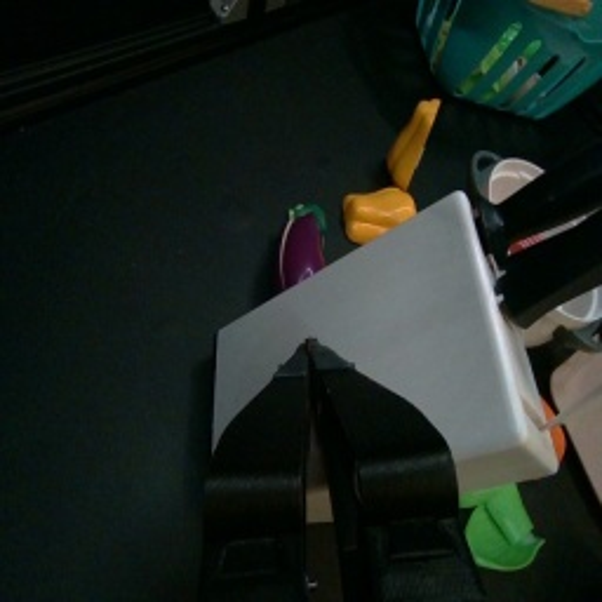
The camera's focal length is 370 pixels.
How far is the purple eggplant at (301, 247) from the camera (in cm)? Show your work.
Actual span: about 2.8 cm
Edge pixels: (281, 246), (323, 249)
Span in pixels = sqrt((323 - 281)^2 + (249 - 246)^2) = 42 px
Distance from the camera = focal length * actual span / span in pixels = 370 * 2.8 / 42 = 24.7 cm
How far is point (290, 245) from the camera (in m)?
0.237
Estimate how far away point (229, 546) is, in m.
0.069
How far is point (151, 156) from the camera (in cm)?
26.4
